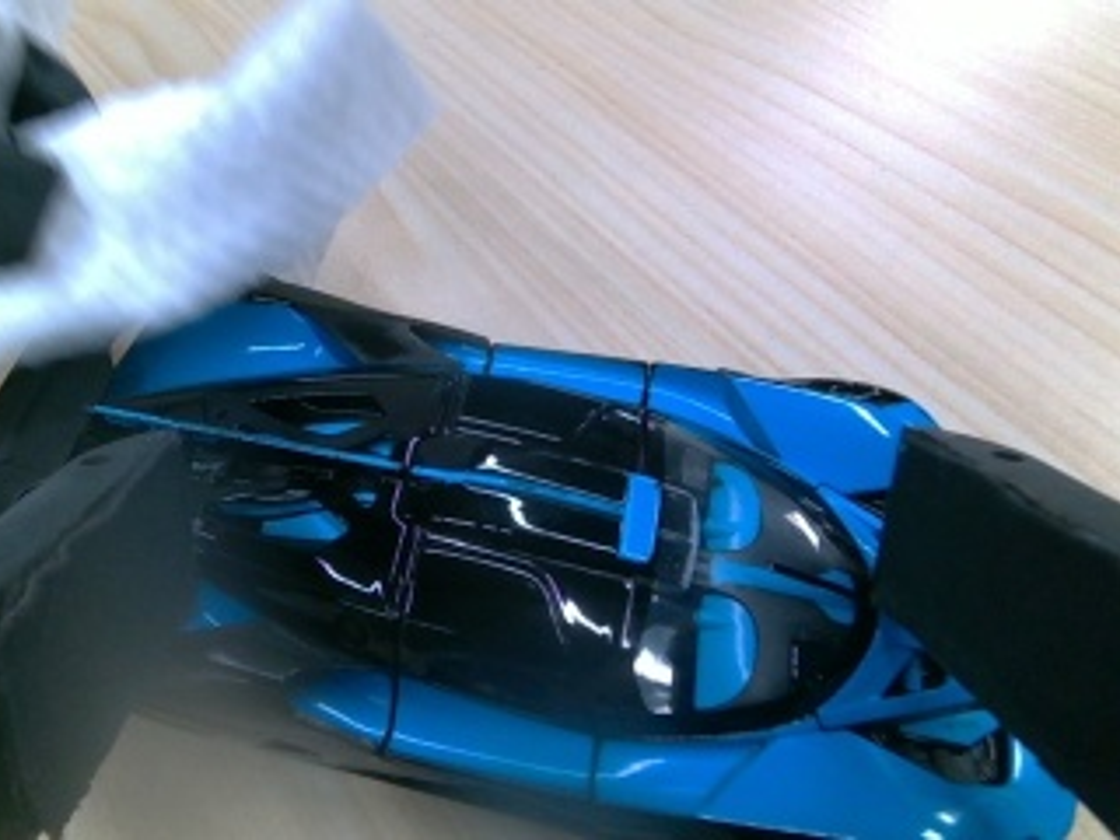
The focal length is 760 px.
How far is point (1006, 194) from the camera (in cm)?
16.7
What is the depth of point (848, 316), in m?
0.150
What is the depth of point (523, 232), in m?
0.165
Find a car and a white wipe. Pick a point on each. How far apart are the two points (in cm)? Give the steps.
Car: at (533, 544), depth ≈ 8.9 cm
White wipe: at (222, 166), depth ≈ 10.2 cm
Offset across the image ≈ 6.3 cm
Depth offset = 10.2 - 8.9 = 1.3 cm
Total distance = sqrt(offset across the image^2 + depth offset^2) = sqrt(6.3^2 + 1.3^2) = 6.4 cm
